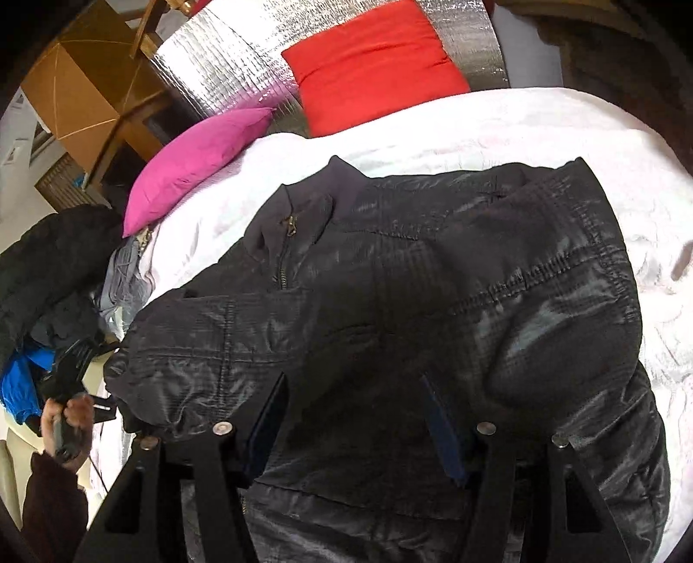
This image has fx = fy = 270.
**Quick one: depth of the white bedcover at <476, 126>? In mm, please. Answer in a sentence.**
Relative to the camera, the white bedcover at <476, 126> sits at a depth of 254 millimeters.

**From where this photo was taken, how far away is the pink pillow at <195, 160>? In mm, please. Answer in a sentence.**
From where the picture was taken, the pink pillow at <195, 160> is about 382 millimeters away.

**What's the camera depth reading for the large black jacket at <390, 311>? In mm, please. Answer in a sentence.**
The large black jacket at <390, 311> appears at a camera distance of 156 millimeters.

**Of the spot at <202, 310> and the spot at <471, 224>, which has the smaller depth? Answer in a sentence.**
In the depth comparison of the spot at <202, 310> and the spot at <471, 224>, the closer one is the spot at <471, 224>.

**Between the spot at <351, 420> and the spot at <293, 127>, which is further from where the shot was taken? Answer in a sentence.**
Comparing how far the spot at <293, 127> and the spot at <351, 420> are from the camera, the farther is the spot at <293, 127>.

